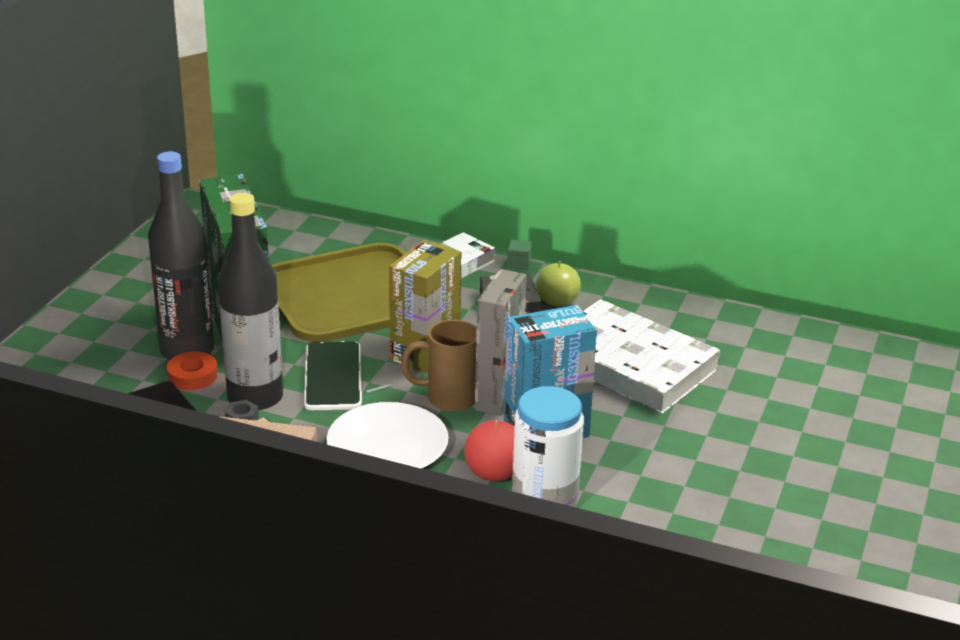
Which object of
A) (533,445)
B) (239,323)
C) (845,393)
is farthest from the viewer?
(845,393)

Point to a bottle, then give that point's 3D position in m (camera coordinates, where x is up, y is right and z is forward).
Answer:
(179, 268), at (0.070, -0.406, 2.099)

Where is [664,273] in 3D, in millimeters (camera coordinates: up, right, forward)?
(76, 300, 2531)

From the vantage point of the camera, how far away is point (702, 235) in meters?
2.471

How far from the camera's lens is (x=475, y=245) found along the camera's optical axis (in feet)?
7.959

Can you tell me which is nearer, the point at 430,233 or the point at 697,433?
the point at 697,433

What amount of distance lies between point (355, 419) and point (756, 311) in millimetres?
658

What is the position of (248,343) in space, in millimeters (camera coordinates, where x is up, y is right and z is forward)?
(-31, -302, 2028)

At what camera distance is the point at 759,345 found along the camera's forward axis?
2.248 m

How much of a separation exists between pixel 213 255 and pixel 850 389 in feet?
2.971

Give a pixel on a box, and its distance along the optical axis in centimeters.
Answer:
[422,297], 210.5 centimeters

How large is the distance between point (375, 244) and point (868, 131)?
770 mm

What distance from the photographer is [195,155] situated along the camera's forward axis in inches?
167.16

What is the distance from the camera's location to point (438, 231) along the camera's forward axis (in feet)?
8.698

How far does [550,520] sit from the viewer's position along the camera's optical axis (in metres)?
1.148

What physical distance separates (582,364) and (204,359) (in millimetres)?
540

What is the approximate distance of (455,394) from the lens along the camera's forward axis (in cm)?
207.9

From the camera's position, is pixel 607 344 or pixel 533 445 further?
pixel 607 344

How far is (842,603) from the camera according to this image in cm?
108.8
